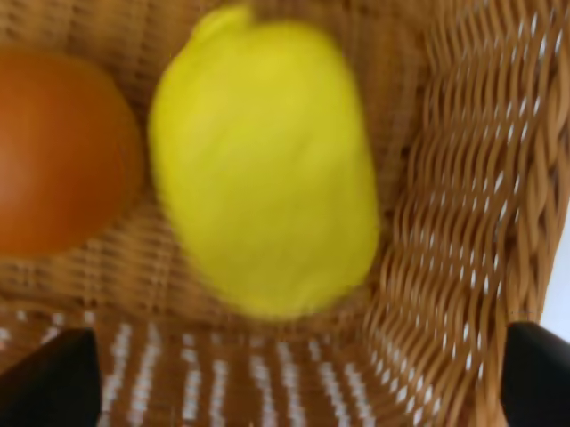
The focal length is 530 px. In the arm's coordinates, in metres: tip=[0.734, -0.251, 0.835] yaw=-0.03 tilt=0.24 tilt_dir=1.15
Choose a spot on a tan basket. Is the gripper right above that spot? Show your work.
Tan basket: at (464, 80)
Going straight down, the gripper lands at: (271, 252)
Error right in the picture ~ 0.074 m
Error up in the picture ~ 0.066 m
Picture right, in the arm's axes = (cos(yaw), sin(yaw)) = (cos(-0.03), sin(-0.03)) = (1.000, -0.030)
Picture up, in the arm's axes = (-sin(yaw), cos(yaw)) = (0.030, 1.000)
Move = error right * picture right + error up * picture up = 0.074 * (1.000, -0.030) + 0.066 * (0.030, 1.000) = (0.076, 0.064) m
Target = tip + move = (0.734, -0.251) + (0.076, 0.064) = (0.810, -0.187) m
Length of the move = sqrt(0.076**2 + 0.064**2) = 0.099 m
Lined up (within 0.02 m)? 0.099 >= 0.02, so no
